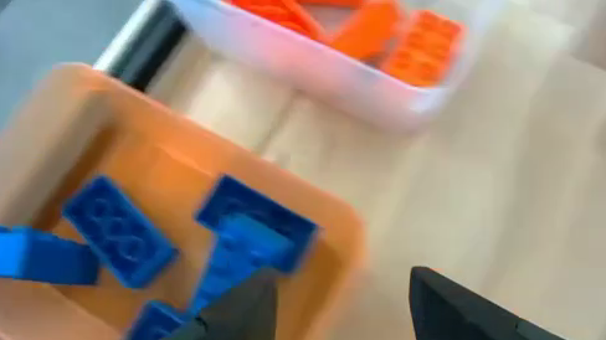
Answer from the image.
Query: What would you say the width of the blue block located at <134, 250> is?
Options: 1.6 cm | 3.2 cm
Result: 3.2 cm
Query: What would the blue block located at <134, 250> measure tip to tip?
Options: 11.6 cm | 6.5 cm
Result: 6.5 cm
